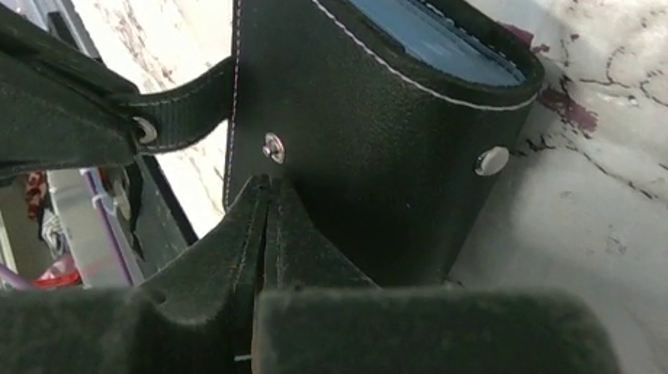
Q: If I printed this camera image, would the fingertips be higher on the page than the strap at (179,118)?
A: No.
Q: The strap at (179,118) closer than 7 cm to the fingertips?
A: yes
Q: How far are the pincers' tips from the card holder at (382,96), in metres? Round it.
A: I estimate 0.06 m.
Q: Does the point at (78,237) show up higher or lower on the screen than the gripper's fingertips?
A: The point at (78,237) is lower in the image.
